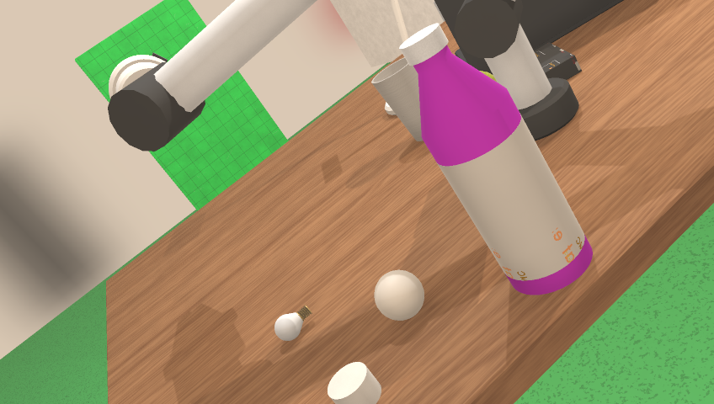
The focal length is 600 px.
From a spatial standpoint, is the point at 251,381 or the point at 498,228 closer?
the point at 498,228

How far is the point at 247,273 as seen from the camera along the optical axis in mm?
821

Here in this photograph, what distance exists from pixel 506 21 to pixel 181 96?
326mm

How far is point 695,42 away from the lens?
0.632 metres

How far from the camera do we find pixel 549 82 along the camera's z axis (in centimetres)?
67.3

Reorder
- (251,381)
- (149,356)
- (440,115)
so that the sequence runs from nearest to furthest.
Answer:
(440,115) → (251,381) → (149,356)

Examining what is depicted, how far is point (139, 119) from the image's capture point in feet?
1.815

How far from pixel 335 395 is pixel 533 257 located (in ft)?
0.582

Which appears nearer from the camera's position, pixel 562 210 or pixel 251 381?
pixel 562 210

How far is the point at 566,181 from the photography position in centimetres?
55.1

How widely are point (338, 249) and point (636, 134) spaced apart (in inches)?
13.58

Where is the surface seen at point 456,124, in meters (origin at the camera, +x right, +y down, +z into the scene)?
(0.065, -0.050, 0.389)

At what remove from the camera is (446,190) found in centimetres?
67.8

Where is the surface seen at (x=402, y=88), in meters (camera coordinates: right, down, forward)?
(0.062, -0.154, 0.813)

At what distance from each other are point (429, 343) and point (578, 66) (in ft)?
1.447

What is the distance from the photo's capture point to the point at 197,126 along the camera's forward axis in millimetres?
2039

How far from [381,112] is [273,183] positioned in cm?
24.4

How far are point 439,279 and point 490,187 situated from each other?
6.16 inches

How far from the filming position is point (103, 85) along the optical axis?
190.8 centimetres

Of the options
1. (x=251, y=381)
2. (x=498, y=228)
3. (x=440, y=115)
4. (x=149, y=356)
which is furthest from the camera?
(x=149, y=356)

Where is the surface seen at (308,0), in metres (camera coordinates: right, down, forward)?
(-0.044, -0.185, 0.547)

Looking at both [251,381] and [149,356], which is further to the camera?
[149,356]

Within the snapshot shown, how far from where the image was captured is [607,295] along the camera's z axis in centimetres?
43.1
